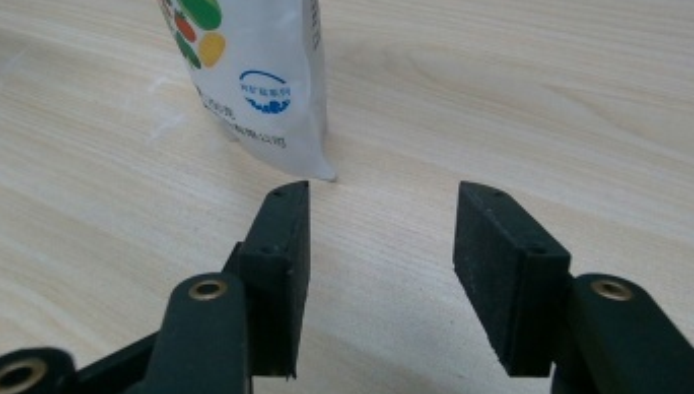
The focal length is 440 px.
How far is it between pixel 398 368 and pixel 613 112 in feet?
0.501

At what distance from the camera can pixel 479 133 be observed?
0.192m

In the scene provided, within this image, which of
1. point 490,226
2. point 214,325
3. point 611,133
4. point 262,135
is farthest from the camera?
point 611,133

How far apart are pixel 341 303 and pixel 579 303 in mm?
89

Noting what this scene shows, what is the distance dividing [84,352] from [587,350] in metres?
0.141

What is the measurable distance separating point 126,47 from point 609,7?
0.274m

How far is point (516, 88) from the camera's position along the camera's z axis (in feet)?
0.684

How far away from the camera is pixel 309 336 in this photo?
0.459 ft

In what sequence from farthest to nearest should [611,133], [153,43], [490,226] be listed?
1. [153,43]
2. [611,133]
3. [490,226]

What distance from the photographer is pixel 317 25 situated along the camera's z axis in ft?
0.455

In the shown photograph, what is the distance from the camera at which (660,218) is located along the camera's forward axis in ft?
0.537

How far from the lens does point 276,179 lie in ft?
0.585

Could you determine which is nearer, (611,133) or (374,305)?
(374,305)

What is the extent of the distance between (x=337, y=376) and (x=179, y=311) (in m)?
0.079

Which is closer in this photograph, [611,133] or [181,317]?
[181,317]

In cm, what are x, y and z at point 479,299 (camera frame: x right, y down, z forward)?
(2.7, 2.1, 8.9)

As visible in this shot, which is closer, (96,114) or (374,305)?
(374,305)

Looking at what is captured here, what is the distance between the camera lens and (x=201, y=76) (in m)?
0.156

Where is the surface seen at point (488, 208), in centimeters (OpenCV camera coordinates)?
(2.8, 0.2, 8.8)

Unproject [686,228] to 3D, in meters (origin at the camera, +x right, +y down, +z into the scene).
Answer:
(0.124, 0.012, 0.161)

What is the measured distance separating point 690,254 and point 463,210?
112 millimetres

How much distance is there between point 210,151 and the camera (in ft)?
0.620

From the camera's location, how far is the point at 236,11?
0.122 meters
